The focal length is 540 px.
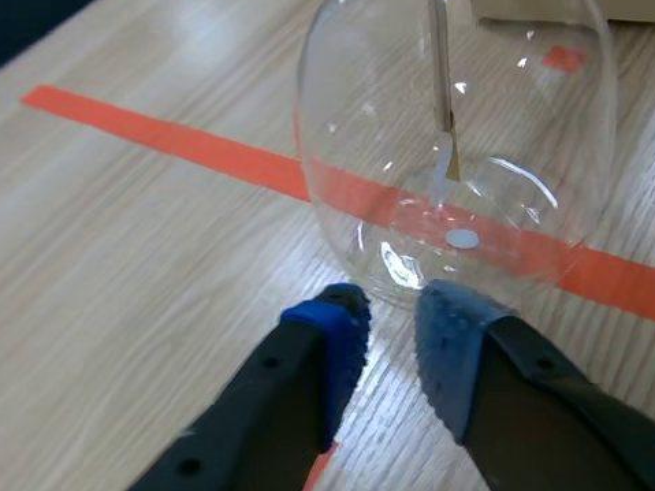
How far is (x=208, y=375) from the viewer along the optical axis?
0.190 meters

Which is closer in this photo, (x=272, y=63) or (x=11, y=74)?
(x=272, y=63)

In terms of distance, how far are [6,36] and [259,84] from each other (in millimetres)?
265

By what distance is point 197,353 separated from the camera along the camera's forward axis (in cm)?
19.8

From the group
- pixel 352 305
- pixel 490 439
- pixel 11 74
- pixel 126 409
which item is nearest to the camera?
pixel 490 439

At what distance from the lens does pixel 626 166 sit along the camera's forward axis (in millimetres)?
199

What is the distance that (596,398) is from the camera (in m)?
0.084

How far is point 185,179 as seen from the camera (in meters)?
0.268

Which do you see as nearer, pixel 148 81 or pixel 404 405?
pixel 404 405

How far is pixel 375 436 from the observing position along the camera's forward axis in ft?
0.521

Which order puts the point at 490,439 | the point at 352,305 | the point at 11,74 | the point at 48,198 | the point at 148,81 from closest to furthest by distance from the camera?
the point at 490,439
the point at 352,305
the point at 48,198
the point at 148,81
the point at 11,74

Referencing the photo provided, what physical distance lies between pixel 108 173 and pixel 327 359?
0.714 feet

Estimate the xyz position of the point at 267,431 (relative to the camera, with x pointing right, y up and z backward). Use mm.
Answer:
(-10, -30, -85)

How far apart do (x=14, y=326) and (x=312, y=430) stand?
179 millimetres

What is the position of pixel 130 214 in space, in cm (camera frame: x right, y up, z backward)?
(-9.4, 1.5, -26.2)

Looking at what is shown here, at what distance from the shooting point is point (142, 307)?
22.1 centimetres

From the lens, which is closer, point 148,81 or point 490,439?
point 490,439

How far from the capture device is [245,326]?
0.200 m

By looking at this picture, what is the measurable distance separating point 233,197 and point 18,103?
0.219m

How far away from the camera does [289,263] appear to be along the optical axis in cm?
21.4

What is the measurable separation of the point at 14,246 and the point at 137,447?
14.5 cm

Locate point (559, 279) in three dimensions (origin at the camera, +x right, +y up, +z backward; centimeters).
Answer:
(7.7, -1.1, -17.5)

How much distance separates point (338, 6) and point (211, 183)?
0.464 ft
